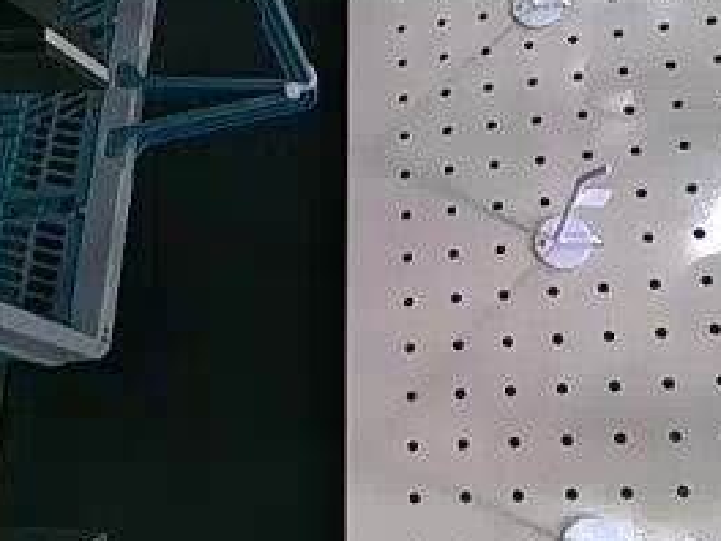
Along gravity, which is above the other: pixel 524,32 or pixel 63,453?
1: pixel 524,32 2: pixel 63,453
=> 1
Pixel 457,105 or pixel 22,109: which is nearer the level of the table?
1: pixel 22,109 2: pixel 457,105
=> 2
